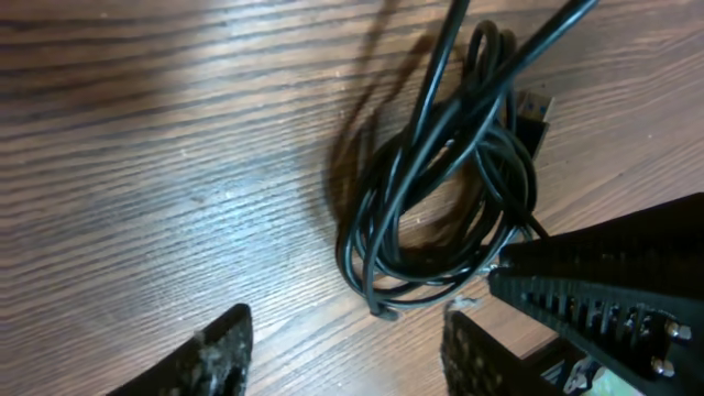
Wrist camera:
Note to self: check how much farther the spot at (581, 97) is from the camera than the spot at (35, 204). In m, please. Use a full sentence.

The difference in camera distance, the spot at (581, 97) minus the spot at (35, 204), is 0.088 m.

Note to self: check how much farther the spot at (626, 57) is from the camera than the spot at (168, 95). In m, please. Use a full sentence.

The difference in camera distance, the spot at (626, 57) minus the spot at (168, 95), is 0.087 m.

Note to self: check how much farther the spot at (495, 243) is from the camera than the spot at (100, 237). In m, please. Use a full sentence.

The difference in camera distance, the spot at (495, 243) minus the spot at (100, 237), is 0.063 m.

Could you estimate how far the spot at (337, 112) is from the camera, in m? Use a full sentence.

Relative to the camera, the spot at (337, 112) sits at a depth of 0.138 m.

